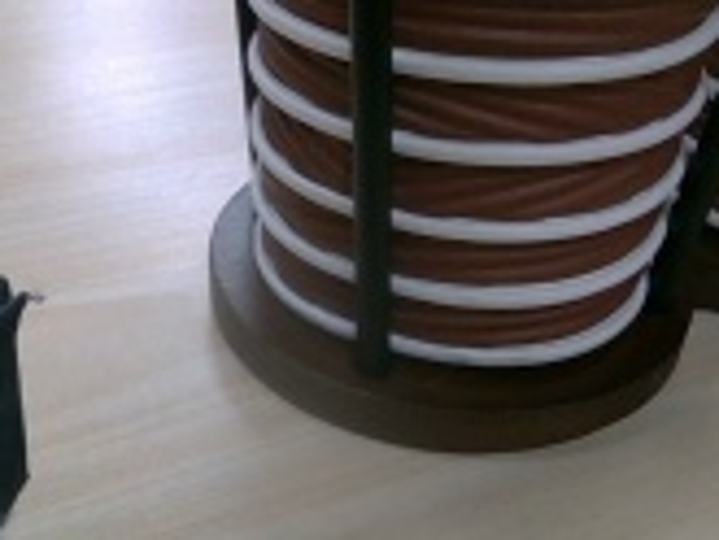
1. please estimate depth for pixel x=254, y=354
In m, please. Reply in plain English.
The camera sees pixel x=254, y=354 at a depth of 0.192 m.
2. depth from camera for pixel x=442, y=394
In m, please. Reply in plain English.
Pixel x=442, y=394 is at a depth of 0.180 m.
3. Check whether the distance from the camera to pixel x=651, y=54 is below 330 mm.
yes
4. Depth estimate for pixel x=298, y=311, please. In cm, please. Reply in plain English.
Pixel x=298, y=311 lies at roughly 19.1 cm from the camera.
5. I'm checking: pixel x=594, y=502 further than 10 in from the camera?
no
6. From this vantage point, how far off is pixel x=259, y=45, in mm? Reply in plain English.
The range from the camera to pixel x=259, y=45 is 180 mm.
